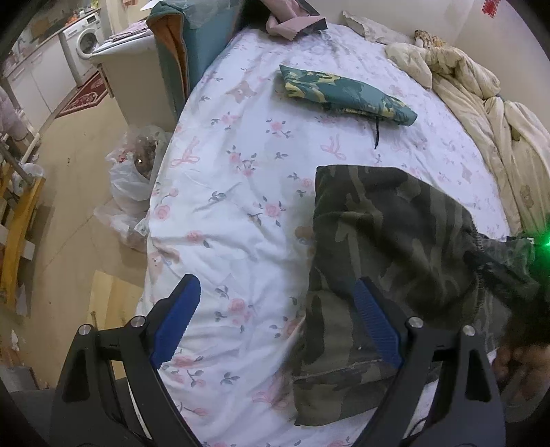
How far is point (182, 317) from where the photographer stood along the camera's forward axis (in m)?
0.083

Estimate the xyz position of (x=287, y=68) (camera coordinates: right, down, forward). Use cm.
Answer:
(2.4, -33.6, 37.9)

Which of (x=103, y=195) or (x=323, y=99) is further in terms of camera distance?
(x=103, y=195)

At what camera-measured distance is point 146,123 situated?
64.8cm

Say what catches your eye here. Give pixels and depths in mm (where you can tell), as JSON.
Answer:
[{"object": "cream quilt", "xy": [481, 96]}, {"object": "white plastic bag", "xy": [134, 179], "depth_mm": 593}, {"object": "flowered bedsheet", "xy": [240, 192], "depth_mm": 273}, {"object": "folded teal camouflage garment", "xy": [343, 92], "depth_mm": 351}, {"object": "dark camouflage pants", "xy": [384, 234], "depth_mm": 205}]

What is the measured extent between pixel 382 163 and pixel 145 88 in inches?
28.10

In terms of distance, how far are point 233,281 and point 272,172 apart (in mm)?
161

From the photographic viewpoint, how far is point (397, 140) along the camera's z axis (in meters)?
0.391

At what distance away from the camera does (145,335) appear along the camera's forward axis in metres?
0.059

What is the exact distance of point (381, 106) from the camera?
35.6cm

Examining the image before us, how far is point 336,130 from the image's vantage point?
14.49 inches

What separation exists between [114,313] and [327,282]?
0.633m

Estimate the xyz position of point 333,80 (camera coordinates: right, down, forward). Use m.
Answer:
(0.122, -0.298, 0.367)

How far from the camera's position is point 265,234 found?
258mm

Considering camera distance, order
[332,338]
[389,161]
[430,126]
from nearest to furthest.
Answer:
1. [332,338]
2. [389,161]
3. [430,126]

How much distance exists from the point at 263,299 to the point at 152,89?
0.691 m

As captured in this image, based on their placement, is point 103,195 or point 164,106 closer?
point 164,106

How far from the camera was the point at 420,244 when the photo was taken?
0.670ft
